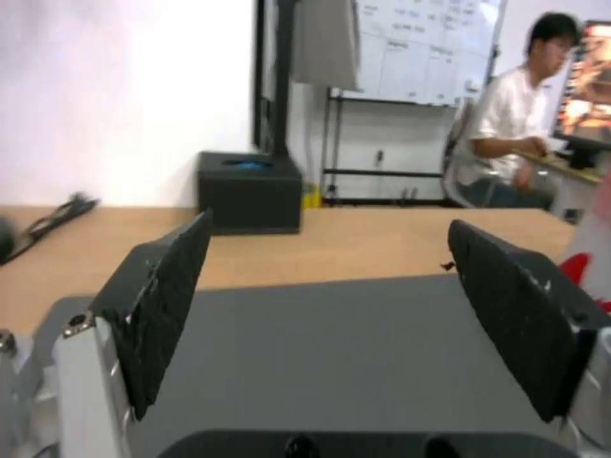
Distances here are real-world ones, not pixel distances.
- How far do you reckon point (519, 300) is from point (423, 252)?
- Roughly 22.2 in in a straight line.
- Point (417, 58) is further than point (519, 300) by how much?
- Point (417, 58) sits 106.4 in further back.
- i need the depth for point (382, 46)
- About 105.9 in.
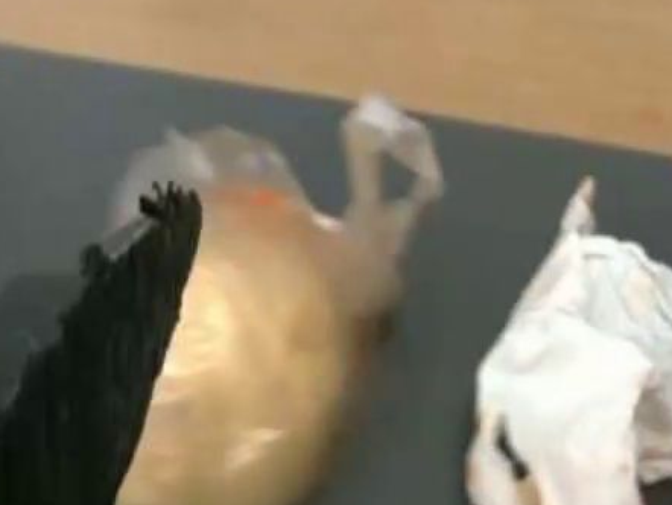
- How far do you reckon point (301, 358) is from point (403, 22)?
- Roughly 8.4 in in a straight line.
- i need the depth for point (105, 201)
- About 12.5 in.
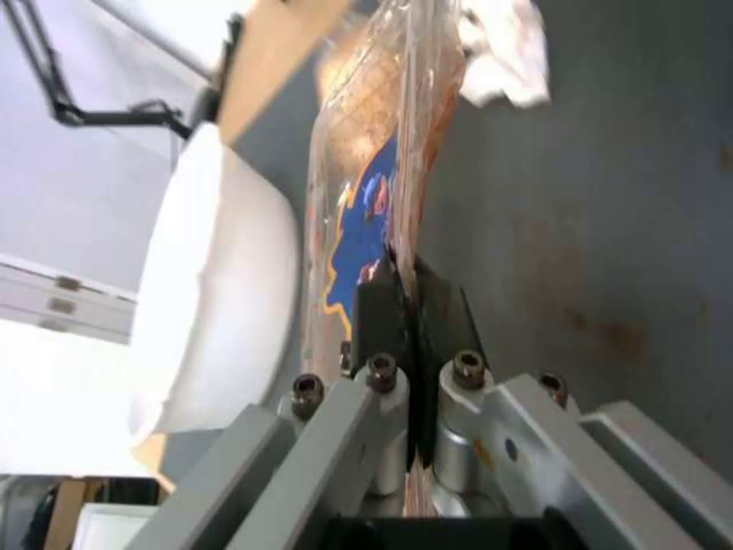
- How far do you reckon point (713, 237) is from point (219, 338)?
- Roughly 11.1 in in a straight line.
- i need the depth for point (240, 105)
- About 25.8 in.
